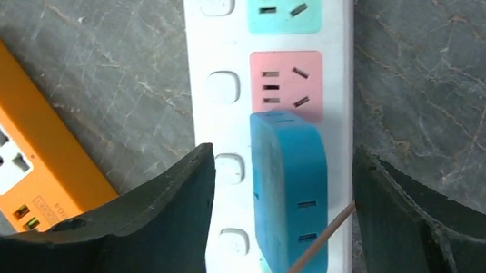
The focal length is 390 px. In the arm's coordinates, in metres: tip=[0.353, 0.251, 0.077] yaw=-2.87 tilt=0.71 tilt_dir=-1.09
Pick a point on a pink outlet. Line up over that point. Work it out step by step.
Pink outlet: at (285, 73)
Spot straight below the gripper: (283, 150)
Error right in the image ≈ -0.006 m
Error up in the image ≈ 0.026 m
Image right, in the arm's axes = (cos(yaw), sin(yaw)) = (cos(-2.87), sin(-2.87)) = (-0.963, -0.268)
Image up, in the arm's axes = (-sin(yaw), cos(yaw)) = (0.268, -0.963)
Move = error right × image right + error up × image up = -0.006 × (-0.963, -0.268) + 0.026 × (0.268, -0.963) = (0.013, -0.023) m
Goal = tip + move = (0.353, 0.251) + (0.013, -0.023) = (0.366, 0.228) m
Distance to move = √(0.013² + (-0.023)²) = 0.026 m
Lined up before the move (within 0.02 m)? 0.026 ≥ 0.02, so no
